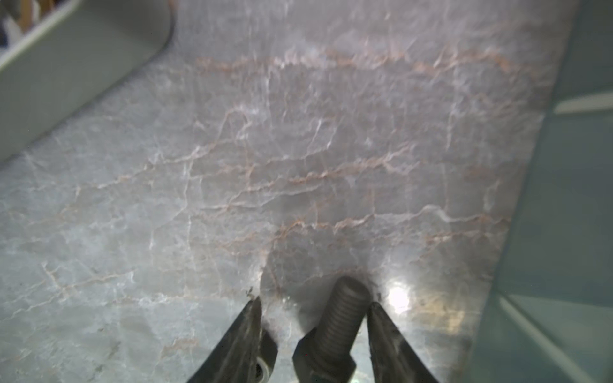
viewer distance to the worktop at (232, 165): 9cm.
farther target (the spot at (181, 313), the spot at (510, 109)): The spot at (181, 313).
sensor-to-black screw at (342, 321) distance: 9cm.
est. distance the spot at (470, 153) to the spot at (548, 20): 4cm.
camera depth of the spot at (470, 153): 8cm.
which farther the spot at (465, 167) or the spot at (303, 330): The spot at (303, 330).
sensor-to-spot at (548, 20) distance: 7cm.
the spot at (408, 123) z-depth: 8cm.
